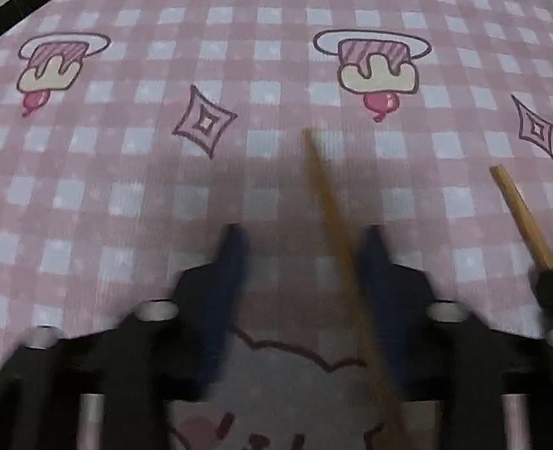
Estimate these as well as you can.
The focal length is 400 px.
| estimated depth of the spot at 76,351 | 79 millimeters. |
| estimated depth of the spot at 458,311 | 81 millimeters. |
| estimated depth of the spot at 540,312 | 121 millimeters. |
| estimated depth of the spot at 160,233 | 132 millimeters. |
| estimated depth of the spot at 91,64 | 159 millimeters. |
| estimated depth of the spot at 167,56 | 160 millimeters. |
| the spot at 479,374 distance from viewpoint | 64 millimeters. |
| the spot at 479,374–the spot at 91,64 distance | 182 millimeters. |
